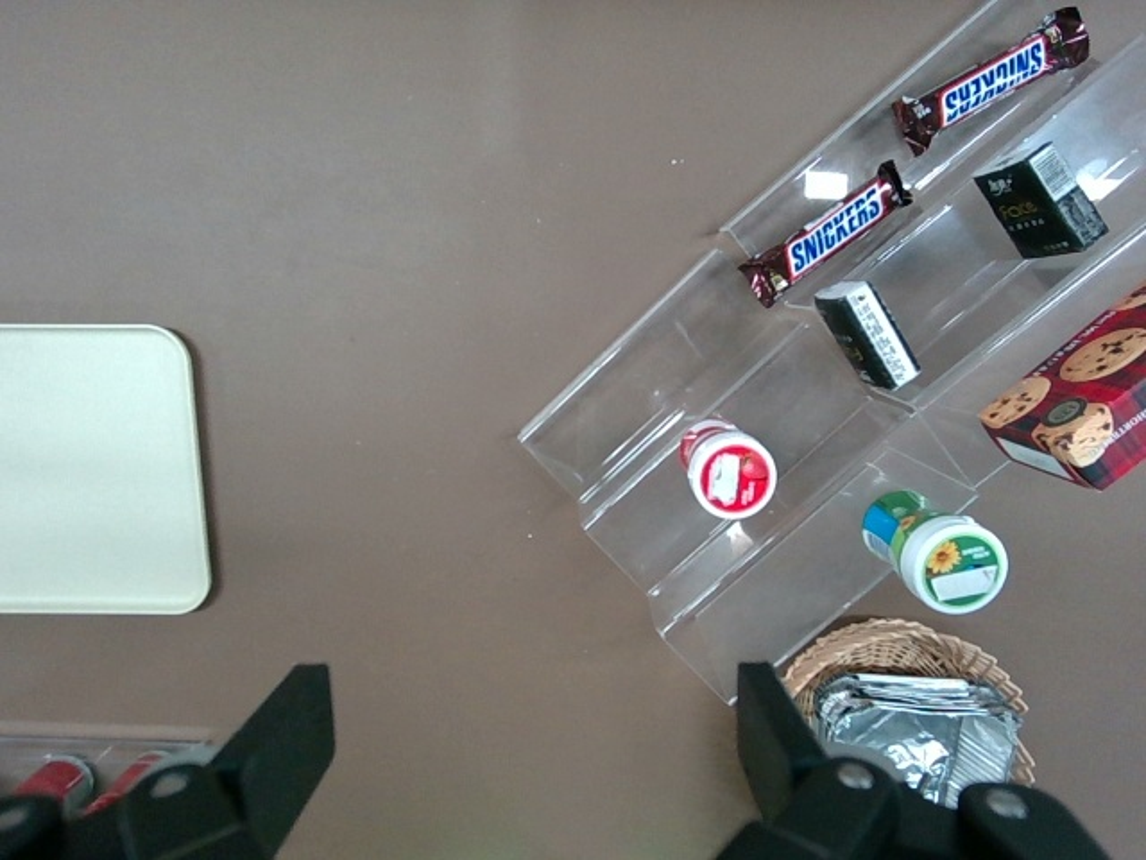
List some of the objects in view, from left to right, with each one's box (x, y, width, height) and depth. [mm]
1. clear plastic tiered shelf: [519, 0, 627, 701], 532 mm
2. clear plastic bin: [519, 253, 271, 252], 601 mm
3. clear plastic bin: [650, 423, 326, 279], 532 mm
4. white red-lidded jar: [679, 419, 98, 101], 408 mm
5. chocolate candy bar: [740, 161, 171, 145], 510 mm
6. round wicker basket: [784, 620, 251, 165], 611 mm

